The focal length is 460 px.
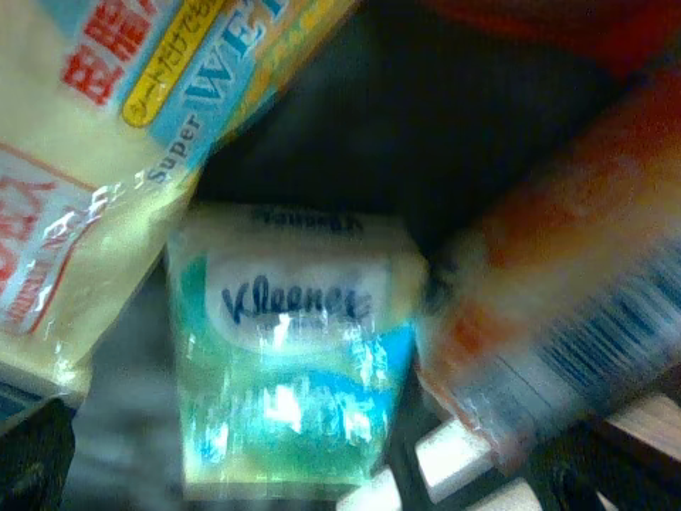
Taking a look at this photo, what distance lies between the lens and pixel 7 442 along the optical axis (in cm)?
7.1

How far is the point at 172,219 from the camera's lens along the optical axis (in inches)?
3.60

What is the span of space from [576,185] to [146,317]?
0.358 feet

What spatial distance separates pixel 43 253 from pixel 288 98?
0.189 feet

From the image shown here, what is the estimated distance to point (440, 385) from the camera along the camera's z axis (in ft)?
0.315

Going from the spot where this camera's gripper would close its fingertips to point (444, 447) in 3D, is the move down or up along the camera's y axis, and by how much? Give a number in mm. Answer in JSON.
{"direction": "down", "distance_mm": 20}

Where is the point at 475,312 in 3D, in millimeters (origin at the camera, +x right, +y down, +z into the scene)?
(27, 11, 94)

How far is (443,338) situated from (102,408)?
0.364 feet

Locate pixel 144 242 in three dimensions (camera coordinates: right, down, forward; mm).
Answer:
(-40, -3, 91)

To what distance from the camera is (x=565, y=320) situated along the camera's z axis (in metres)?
0.083

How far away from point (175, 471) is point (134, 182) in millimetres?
124

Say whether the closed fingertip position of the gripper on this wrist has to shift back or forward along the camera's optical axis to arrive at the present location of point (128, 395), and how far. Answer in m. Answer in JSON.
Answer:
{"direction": "forward", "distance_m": 0.044}

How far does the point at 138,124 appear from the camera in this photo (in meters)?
0.076

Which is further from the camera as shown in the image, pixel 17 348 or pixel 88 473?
pixel 88 473

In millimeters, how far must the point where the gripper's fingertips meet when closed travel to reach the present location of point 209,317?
28

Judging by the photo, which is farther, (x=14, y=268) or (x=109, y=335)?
(x=109, y=335)

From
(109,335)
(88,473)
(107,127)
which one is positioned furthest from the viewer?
(88,473)

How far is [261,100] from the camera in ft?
0.280

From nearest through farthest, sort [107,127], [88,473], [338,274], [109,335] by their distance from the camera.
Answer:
1. [107,127]
2. [338,274]
3. [109,335]
4. [88,473]

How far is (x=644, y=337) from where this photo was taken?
0.079 meters

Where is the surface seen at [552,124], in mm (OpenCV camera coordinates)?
(47, -29, 107)

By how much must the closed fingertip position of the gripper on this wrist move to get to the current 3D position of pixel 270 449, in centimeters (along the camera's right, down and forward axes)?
(-0.9, 1.4, 1.8)

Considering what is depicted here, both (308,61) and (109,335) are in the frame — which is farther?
(109,335)

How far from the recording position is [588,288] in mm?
82

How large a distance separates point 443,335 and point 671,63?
0.245 feet

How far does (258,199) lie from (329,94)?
2.8cm

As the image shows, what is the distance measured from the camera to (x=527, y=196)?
0.349 ft
